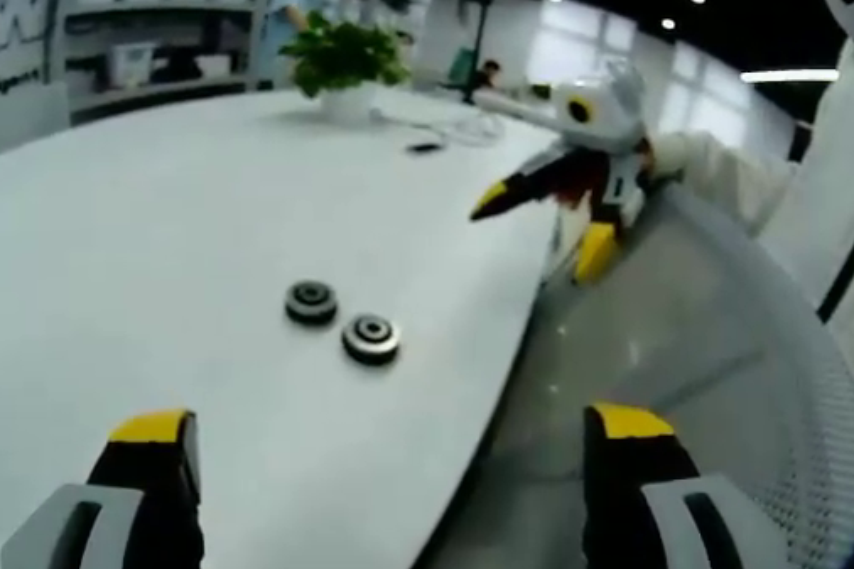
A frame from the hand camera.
| the small metal wheel at (370, 336) - width | 1.6 inches |
| the small metal wheel at (370, 336) camera distance | 10.0 inches |
